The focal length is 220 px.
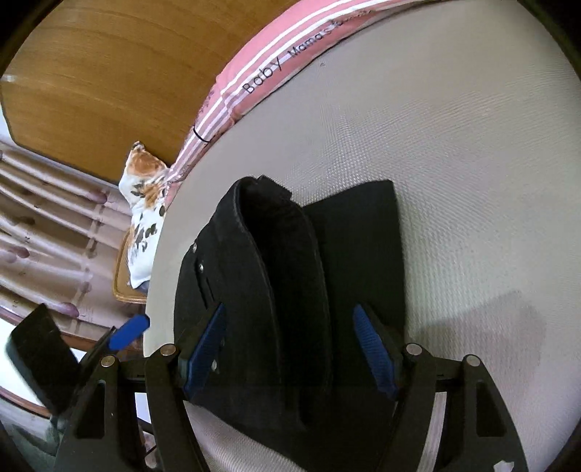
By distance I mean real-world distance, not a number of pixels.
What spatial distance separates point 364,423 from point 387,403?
0.065 ft

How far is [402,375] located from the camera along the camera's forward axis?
0.062 m

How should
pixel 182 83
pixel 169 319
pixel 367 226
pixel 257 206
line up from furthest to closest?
pixel 182 83, pixel 169 319, pixel 257 206, pixel 367 226

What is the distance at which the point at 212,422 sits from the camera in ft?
0.621

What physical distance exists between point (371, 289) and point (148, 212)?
0.990 meters

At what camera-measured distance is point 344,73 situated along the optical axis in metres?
0.215

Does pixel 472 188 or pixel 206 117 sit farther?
pixel 206 117

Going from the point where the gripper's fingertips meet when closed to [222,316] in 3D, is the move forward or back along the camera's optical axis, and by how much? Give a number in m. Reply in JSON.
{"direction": "back", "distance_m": 0.023}

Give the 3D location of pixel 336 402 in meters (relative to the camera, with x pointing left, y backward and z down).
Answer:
(-0.029, -0.113, 0.097)

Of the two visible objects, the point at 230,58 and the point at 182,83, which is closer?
the point at 230,58

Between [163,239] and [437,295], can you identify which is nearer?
[437,295]

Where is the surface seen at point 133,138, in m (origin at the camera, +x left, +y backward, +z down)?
(0.619, -0.658, -0.429)

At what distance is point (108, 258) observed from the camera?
3.032 feet

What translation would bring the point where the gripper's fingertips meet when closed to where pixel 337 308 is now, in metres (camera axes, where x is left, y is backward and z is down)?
(-0.030, -0.008, 0.004)

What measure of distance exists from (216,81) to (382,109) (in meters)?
0.385

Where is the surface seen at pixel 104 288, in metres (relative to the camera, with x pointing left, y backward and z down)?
(0.992, -0.883, 0.231)

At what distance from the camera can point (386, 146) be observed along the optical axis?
0.150 meters

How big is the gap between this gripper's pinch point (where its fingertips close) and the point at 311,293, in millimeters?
21

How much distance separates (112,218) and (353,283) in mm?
1319

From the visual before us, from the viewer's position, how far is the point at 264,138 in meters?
0.307

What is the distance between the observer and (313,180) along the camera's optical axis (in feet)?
0.654

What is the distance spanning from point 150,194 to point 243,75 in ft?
2.421

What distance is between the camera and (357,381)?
11.1 centimetres

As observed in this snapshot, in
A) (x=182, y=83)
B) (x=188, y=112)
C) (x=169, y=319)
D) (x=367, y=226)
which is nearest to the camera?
(x=367, y=226)

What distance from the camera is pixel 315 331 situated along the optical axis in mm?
135

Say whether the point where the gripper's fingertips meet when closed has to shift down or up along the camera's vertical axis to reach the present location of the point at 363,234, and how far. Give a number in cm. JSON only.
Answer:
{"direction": "up", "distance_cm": 4.4}

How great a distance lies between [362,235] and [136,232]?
104.7 centimetres
